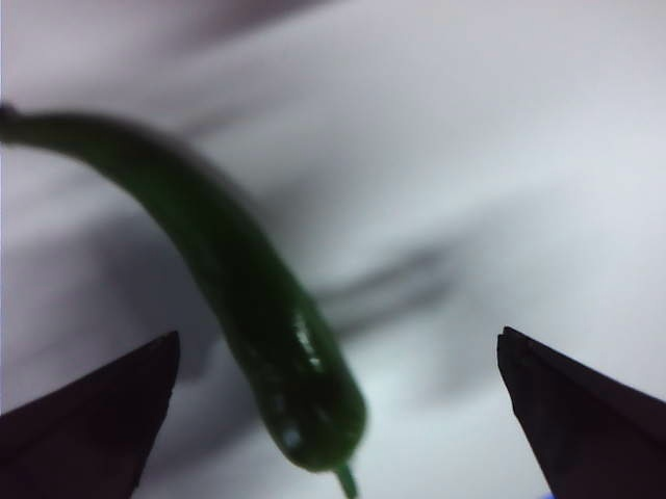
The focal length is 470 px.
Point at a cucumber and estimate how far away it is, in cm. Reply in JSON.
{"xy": [261, 323], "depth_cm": 15.2}
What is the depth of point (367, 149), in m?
0.179
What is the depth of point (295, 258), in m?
0.176
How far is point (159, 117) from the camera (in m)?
0.168
